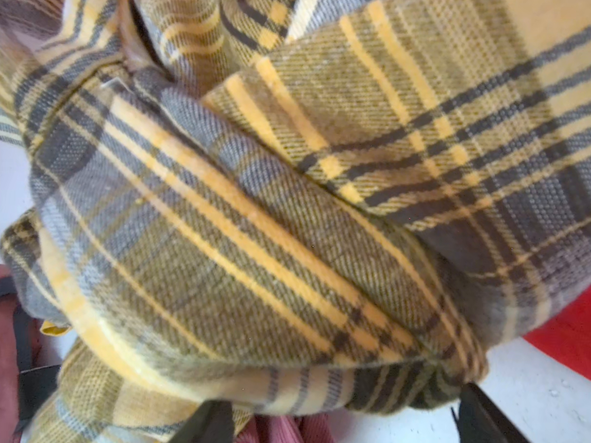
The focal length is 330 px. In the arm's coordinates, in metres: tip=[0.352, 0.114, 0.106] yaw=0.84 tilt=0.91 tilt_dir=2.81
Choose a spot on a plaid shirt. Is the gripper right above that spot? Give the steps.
Plaid shirt: pixel (356, 137)
Spot straight below the gripper: (338, 400)
Error right in the picture ≈ 0.016 m
Error up in the picture ≈ 0.066 m
Picture right, in the arm's axes = (cos(yaw), sin(yaw)) = (cos(0.84), sin(0.84)) = (0.667, 0.745)
Picture up, in the arm's axes = (-sin(yaw), cos(yaw)) = (-0.745, 0.667)
Move = error right × picture right + error up × picture up = 0.016 × (0.667, 0.745) + 0.066 × (-0.745, 0.667) = (-0.038, 0.056) m
New position = tip + move = (0.352, 0.114) + (-0.038, 0.056) = (0.314, 0.170) m
Distance to move = √((-0.038)² + 0.056²) = 0.068 m
Lined up (within 0.02 m)? 0.068 ≥ 0.02, so no
